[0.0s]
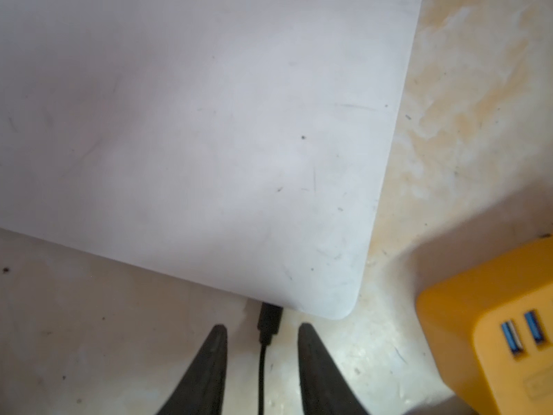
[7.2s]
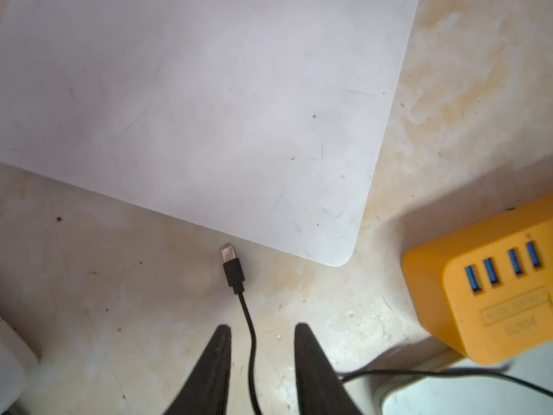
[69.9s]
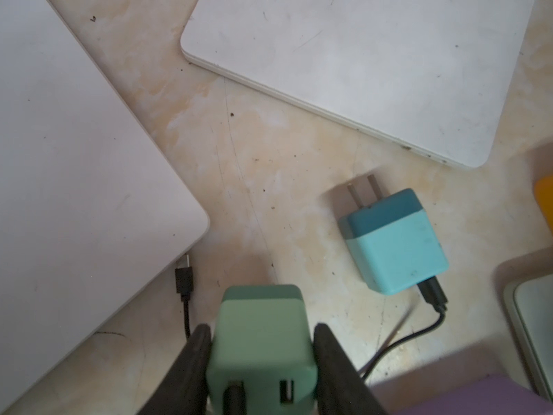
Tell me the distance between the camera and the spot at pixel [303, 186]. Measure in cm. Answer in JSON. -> {"value_cm": 15.9}
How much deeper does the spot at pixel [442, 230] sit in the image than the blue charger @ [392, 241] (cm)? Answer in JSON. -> {"value_cm": 2.9}
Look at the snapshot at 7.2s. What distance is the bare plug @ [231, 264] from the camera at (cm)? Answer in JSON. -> {"value_cm": 12.7}
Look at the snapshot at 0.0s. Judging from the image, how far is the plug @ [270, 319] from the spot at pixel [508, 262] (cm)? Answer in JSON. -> {"value_cm": 11.3}
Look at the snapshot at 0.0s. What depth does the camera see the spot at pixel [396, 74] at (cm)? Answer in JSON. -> {"value_cm": 10.9}
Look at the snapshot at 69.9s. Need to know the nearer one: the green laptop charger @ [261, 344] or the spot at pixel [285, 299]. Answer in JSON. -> {"value": "green laptop charger @ [261, 344]"}
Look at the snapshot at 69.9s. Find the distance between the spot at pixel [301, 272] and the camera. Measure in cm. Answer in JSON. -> {"value_cm": 15.2}
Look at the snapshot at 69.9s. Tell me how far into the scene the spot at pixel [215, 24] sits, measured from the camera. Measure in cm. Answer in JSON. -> {"value_cm": 15.7}
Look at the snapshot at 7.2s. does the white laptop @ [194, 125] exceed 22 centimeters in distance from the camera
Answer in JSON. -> {"value": false}
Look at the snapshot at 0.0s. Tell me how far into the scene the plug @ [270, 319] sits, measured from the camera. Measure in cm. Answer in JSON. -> {"value_cm": 10.4}
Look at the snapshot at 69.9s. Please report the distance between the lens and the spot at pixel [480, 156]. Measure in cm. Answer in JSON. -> {"value_cm": 15.3}
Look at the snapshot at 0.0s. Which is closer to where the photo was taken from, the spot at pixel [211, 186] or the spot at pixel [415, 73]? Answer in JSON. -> {"value": "spot at pixel [211, 186]"}
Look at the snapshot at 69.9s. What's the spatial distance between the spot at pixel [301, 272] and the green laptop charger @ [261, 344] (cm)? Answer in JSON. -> {"value_cm": 6.8}
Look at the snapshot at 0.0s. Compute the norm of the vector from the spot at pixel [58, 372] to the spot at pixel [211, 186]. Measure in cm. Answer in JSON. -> {"value_cm": 11.1}
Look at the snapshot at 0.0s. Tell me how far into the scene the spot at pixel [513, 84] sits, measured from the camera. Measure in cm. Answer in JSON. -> {"value_cm": 13.0}
